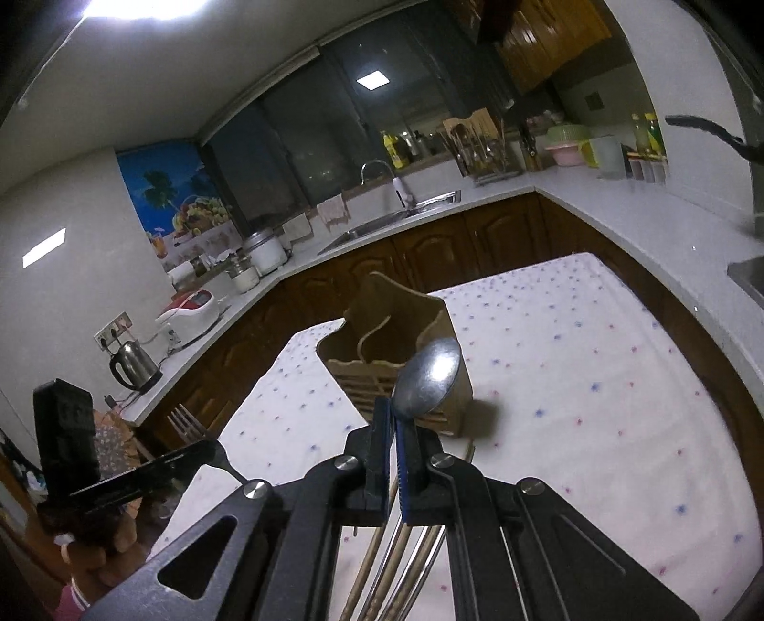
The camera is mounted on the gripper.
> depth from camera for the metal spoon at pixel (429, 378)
roughly 10.6 centimetres
